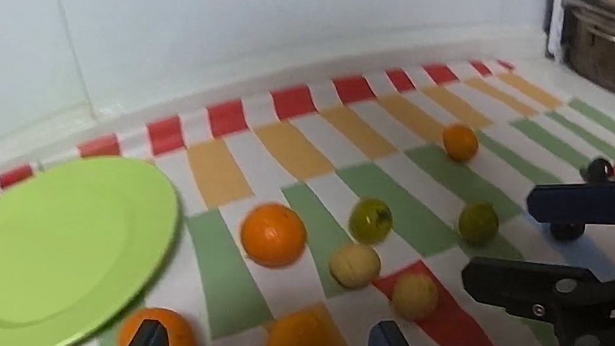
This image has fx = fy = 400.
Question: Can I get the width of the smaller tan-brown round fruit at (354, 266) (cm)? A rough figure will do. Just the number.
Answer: 3

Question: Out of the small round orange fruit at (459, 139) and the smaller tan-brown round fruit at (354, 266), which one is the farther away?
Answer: small round orange fruit

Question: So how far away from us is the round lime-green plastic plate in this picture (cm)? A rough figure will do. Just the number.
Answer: 28

